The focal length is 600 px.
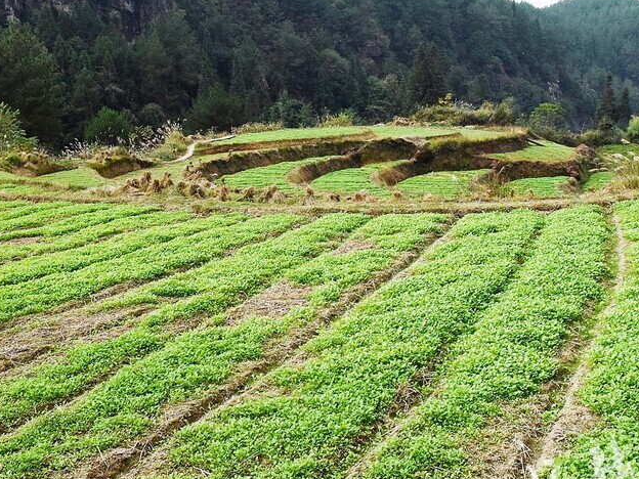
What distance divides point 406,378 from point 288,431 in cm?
128

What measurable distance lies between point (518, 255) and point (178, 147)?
20.1 metres

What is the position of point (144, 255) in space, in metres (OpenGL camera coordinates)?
(-2.97, -0.27, -10.14)

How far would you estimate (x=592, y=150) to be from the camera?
3459 centimetres

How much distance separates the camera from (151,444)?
16.7ft

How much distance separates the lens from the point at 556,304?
667cm

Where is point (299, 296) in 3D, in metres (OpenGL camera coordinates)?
(-0.27, -0.76, -7.97)

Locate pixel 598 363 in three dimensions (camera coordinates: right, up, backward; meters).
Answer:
(2.54, -1.13, -5.45)

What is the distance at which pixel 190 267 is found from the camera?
961cm

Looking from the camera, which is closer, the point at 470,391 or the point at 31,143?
the point at 470,391

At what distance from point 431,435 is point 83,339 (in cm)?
439

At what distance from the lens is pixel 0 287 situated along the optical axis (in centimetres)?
888

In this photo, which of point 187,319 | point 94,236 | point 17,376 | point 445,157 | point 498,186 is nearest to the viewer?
point 17,376

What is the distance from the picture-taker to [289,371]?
5988 millimetres

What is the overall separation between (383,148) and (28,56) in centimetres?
3486

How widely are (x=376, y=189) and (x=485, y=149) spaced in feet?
40.3

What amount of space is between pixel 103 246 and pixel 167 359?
16.9 feet

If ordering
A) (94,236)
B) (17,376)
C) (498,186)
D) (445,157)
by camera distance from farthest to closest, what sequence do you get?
(445,157) > (498,186) > (94,236) > (17,376)

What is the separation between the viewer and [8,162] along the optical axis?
799 inches

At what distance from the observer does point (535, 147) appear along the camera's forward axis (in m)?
29.4

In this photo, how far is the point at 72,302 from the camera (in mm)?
8225

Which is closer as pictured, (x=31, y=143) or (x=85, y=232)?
(x=85, y=232)

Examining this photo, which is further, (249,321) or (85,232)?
(85,232)
